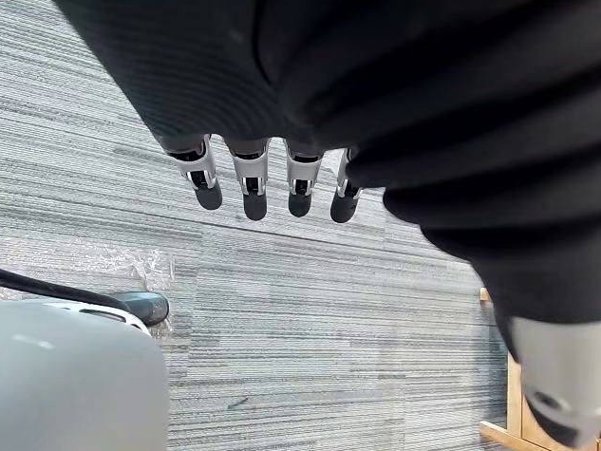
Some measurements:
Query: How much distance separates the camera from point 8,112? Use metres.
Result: 0.503 metres.
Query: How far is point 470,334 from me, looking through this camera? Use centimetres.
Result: 84.1 centimetres.
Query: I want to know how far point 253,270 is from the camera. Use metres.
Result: 0.619 metres.
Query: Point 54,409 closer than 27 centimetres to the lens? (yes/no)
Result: Yes.
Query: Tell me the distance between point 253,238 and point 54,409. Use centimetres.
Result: 48.7 centimetres.
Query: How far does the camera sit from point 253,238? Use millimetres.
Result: 624 millimetres.
